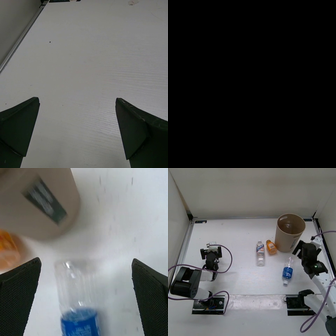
Query: In the approach direction, what's the distance between the fingertips and the bin seen at <13, 191> (metres)? No need to be exact. Leave out the unit.
Result: 0.07
Query: Tell me the sideways offset of the bin seen at <13, 191> relative to the end effector. Give it in metres. No need to be exact. Leave out the unit. Count right as positive.
Result: -0.08
